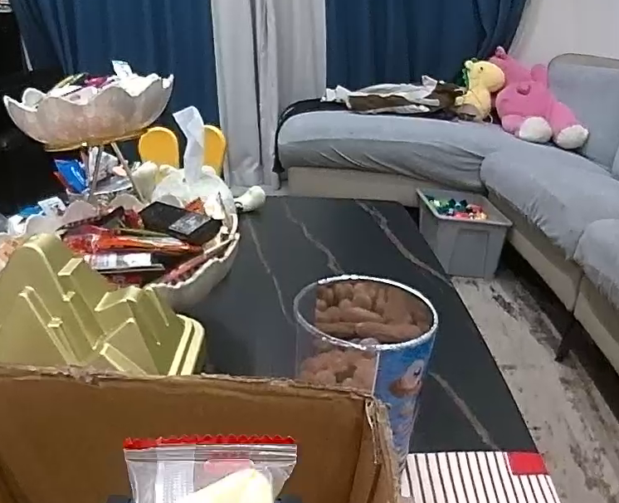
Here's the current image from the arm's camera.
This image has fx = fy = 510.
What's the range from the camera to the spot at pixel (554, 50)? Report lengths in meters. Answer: About 2.491 m from the camera.
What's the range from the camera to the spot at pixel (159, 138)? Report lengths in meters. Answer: About 1.263 m from the camera.
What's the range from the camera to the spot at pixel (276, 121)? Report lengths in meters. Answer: About 2.510 m from the camera.
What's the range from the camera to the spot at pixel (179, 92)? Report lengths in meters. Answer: About 2.438 m from the camera.
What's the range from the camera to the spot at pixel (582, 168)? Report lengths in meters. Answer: About 1.660 m from the camera.
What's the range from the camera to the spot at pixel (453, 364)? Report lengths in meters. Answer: About 0.525 m from the camera.
